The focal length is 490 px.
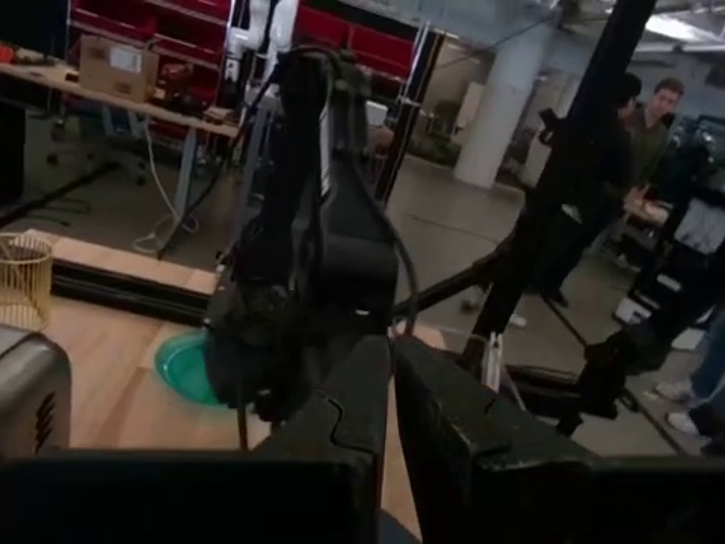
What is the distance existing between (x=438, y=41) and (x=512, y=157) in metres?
1.304

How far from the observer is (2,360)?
29.6 cm

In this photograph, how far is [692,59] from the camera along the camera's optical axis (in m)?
4.194

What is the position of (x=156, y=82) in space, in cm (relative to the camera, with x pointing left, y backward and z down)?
(116.8, -274.5, -107.3)

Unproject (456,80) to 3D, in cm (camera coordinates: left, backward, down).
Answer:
(-90.2, -470.3, -182.8)

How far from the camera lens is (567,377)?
88.4 cm

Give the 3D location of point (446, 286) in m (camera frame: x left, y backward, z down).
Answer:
(-0.125, -0.736, 0.022)

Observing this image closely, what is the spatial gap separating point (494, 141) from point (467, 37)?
993 millimetres

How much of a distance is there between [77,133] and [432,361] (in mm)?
4406

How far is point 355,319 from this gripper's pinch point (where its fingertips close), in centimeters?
28.3

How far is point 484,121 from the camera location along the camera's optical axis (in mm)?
4769

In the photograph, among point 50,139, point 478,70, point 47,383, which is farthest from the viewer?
point 478,70

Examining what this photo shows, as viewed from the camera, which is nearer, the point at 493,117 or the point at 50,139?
the point at 50,139

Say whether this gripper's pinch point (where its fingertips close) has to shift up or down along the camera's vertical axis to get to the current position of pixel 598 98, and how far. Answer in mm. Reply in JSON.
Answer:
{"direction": "up", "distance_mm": 238}

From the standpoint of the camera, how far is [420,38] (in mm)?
4573

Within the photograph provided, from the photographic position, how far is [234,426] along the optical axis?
1.847ft

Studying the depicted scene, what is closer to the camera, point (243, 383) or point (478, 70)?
point (243, 383)

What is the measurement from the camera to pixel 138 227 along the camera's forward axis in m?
2.905

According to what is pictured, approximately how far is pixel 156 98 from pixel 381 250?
9.330 ft

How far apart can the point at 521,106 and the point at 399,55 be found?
1254mm

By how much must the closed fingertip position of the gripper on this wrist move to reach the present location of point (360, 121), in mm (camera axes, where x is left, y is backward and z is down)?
(10, -336, -156)

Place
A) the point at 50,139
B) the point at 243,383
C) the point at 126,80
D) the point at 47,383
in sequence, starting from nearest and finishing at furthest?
1. the point at 47,383
2. the point at 243,383
3. the point at 126,80
4. the point at 50,139

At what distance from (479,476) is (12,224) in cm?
303.3

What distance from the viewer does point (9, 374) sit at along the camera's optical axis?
0.962 ft

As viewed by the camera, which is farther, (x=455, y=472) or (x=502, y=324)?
(x=502, y=324)

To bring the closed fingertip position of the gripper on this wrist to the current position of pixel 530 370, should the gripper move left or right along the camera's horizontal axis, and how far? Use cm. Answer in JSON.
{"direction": "right", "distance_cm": 29.1}

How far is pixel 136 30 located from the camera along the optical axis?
4190 millimetres
